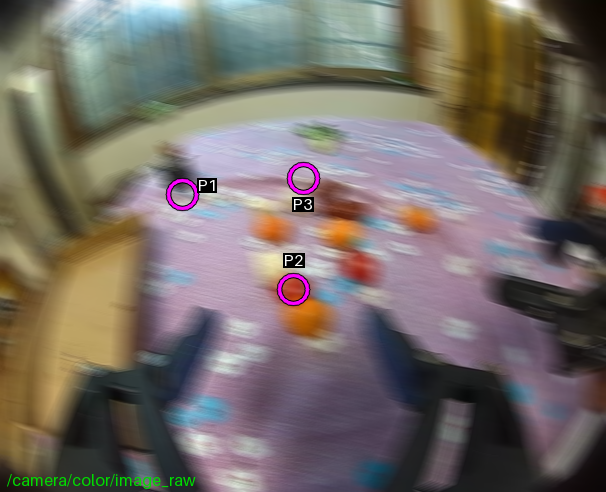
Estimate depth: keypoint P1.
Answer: 375mm
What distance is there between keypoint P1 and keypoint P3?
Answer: 212mm
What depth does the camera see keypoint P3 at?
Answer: 348mm
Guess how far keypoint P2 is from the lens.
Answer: 197mm
